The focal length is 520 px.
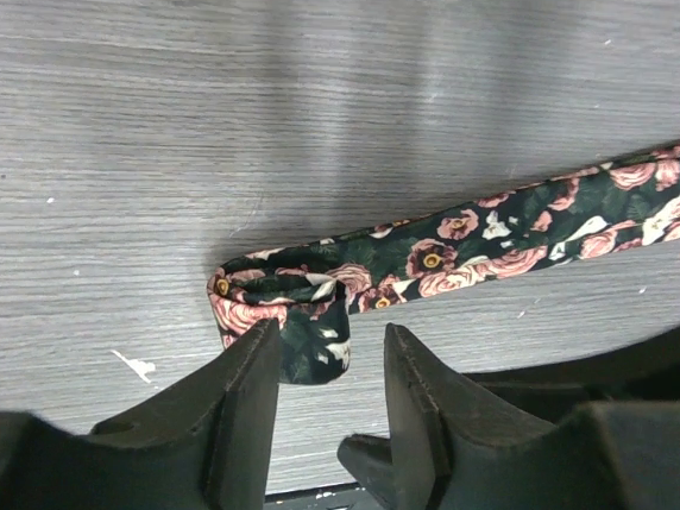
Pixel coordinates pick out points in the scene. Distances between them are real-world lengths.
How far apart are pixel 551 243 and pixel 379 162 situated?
9.3cm

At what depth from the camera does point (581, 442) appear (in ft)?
0.120

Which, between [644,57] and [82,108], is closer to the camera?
[82,108]

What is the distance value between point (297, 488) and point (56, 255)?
0.613 feet

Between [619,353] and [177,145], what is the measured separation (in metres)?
0.159

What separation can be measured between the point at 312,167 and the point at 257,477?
125mm

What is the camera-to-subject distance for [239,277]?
201mm

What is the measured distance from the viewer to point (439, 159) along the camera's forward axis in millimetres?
216

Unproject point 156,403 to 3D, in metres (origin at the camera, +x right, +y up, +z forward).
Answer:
(-0.031, -0.025, 0.085)

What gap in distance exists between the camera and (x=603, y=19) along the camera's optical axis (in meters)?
0.206

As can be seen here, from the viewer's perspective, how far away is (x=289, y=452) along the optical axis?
0.276 m

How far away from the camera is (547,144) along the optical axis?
227 millimetres

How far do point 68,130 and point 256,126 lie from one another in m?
0.063

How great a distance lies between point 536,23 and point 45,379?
24.7 centimetres

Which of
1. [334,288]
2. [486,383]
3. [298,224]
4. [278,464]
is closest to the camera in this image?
[486,383]

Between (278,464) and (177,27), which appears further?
(278,464)

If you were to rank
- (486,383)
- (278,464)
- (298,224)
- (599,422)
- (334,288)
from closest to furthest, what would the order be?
(599,422) < (486,383) < (334,288) < (298,224) < (278,464)

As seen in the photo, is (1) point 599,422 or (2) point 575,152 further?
(2) point 575,152

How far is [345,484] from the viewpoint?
11.93 inches

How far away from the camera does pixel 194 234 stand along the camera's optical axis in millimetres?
203

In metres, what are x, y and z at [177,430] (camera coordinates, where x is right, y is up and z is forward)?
(-0.023, -0.025, 0.071)

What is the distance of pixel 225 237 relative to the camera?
207mm

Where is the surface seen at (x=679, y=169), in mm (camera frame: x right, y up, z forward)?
(158, 40, 239)
